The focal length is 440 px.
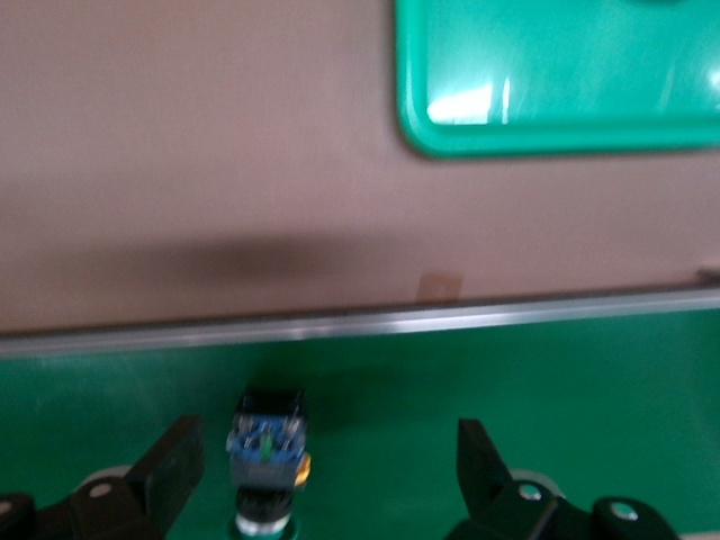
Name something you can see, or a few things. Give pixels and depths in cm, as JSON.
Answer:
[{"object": "small black-bodied push-button switch", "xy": [268, 451], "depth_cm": 22.0}]

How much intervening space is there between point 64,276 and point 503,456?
0.294 meters

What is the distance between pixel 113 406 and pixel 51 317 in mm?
103

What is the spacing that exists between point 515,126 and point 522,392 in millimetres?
159

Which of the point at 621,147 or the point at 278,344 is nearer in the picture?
the point at 278,344

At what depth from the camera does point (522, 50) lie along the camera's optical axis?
0.880 ft

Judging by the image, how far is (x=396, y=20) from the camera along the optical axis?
0.260 m

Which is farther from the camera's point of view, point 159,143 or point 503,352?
point 159,143

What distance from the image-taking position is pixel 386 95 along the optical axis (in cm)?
26.9

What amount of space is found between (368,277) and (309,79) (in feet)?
0.425

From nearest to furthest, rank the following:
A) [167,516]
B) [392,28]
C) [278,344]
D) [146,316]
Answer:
[167,516] → [278,344] → [392,28] → [146,316]

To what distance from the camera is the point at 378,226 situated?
0.286 m

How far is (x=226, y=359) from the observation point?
22.6cm

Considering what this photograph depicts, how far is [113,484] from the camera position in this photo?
0.108 m

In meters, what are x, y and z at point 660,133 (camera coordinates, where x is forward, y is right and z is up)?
(0.265, 0.183, 0.085)

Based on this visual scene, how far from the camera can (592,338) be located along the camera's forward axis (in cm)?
23.5

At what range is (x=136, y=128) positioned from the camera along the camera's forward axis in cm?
26.5

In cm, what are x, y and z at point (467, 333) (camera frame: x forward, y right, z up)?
(23.0, 5.5, -3.3)
